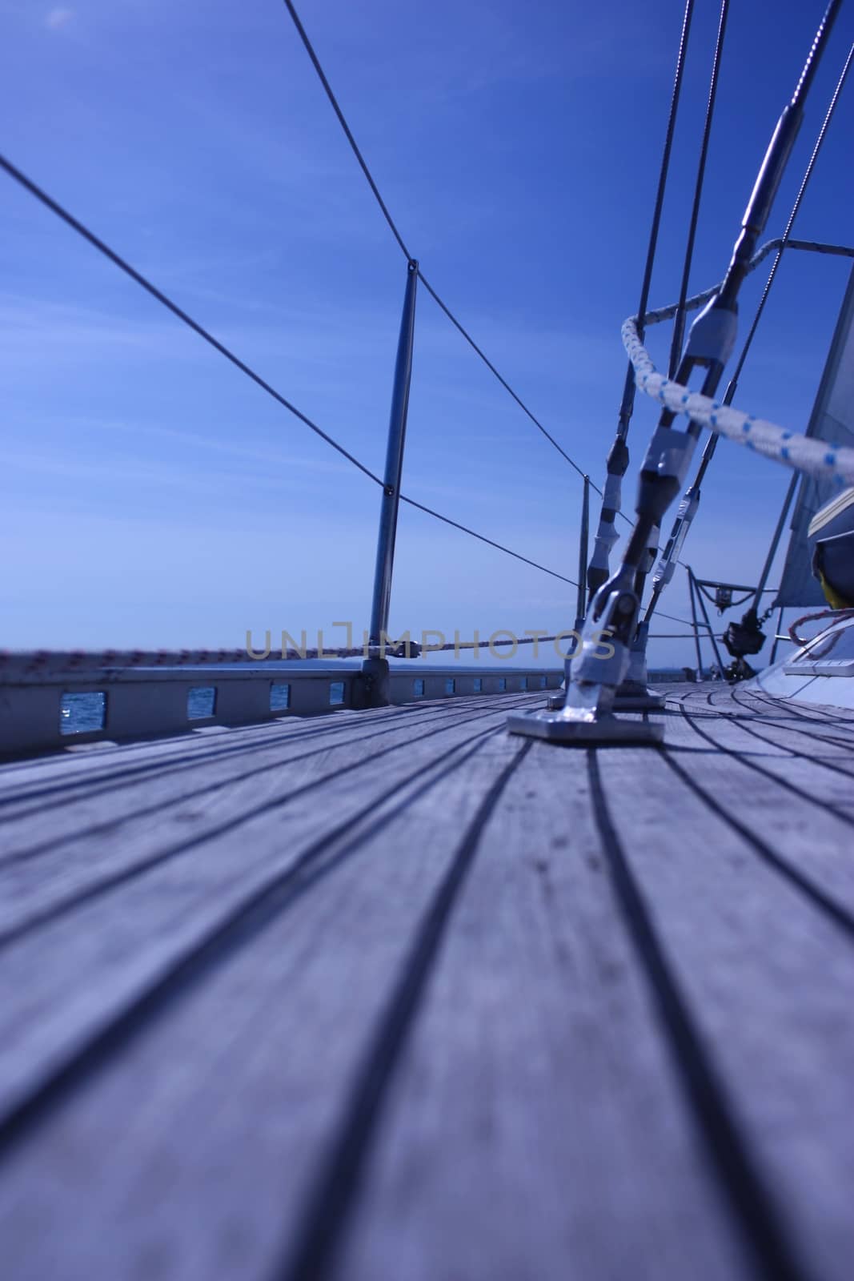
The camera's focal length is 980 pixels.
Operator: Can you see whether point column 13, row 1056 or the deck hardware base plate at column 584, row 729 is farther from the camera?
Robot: the deck hardware base plate at column 584, row 729
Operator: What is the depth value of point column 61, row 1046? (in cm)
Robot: around 38.3 centimetres
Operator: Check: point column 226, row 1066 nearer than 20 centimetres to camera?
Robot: no
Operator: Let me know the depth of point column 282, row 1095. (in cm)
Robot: around 36.7 centimetres
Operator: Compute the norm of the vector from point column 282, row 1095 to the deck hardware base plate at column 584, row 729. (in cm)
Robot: around 54.8 centimetres
